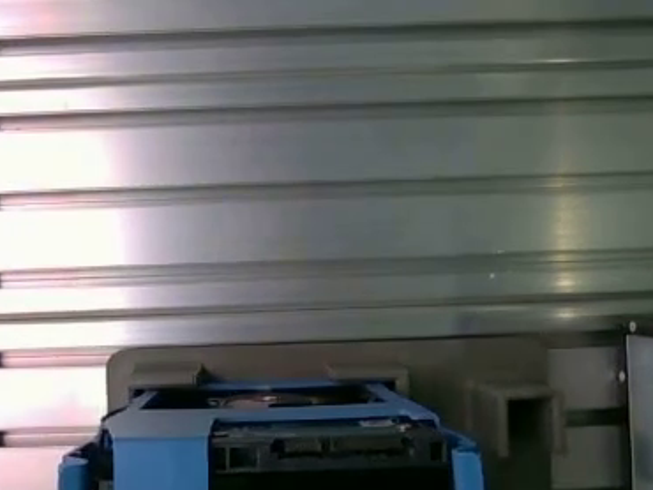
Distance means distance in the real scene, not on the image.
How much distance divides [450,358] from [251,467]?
17.9 cm

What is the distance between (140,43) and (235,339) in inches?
6.22

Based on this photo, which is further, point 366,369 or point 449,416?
point 449,416

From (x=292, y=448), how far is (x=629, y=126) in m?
0.271

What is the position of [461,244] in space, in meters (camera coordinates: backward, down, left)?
(-0.361, 0.000, -0.067)

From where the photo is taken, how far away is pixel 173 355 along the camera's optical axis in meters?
0.336

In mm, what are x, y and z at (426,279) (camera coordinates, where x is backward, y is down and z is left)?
(-358, 18, -49)

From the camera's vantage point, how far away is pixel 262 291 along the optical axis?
349 millimetres

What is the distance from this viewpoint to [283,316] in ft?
1.145

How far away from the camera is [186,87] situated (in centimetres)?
35.2

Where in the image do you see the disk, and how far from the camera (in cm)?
[279, 459], 19.3 cm

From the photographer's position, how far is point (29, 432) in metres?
0.332

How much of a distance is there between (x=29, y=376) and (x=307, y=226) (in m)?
0.159

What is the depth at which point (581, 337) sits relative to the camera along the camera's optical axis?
0.365m

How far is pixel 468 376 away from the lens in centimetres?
35.1

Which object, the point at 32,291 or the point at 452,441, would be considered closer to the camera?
the point at 452,441

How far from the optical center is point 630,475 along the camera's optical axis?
36.1 centimetres

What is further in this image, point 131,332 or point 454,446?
point 131,332
